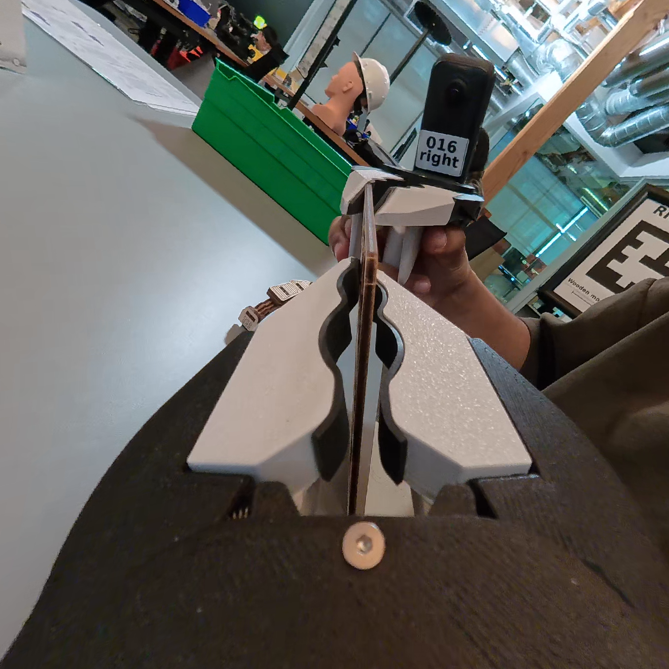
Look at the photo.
Which sits in front relative to the camera, the point at [426, 9] or the point at [219, 323]?
The point at [219, 323] is in front.
What's the spatial distance between the point at [587, 77] and the point at [102, 219] in inches? A rough figure will do.
I'd say 128 inches.
Give the depth of the point at [450, 449] relative to the camera. (in inches) A rough figure will do.
It's about 3 inches away.
Please tell me the depth of the point at [187, 459] as seen from the camera. (in inches) A rough figure will do.
I'd estimate 3 inches.
How far does the point at [102, 219] lie from the point of view of this shot in inches? A rough figure will do.
10 inches, roughly.
More than 50 inches between the camera and the point at [587, 77]? Reply YES or NO.
YES
Quick one: depth of the point at [185, 63] in inches? A rough figure will do.
That's 124 inches.
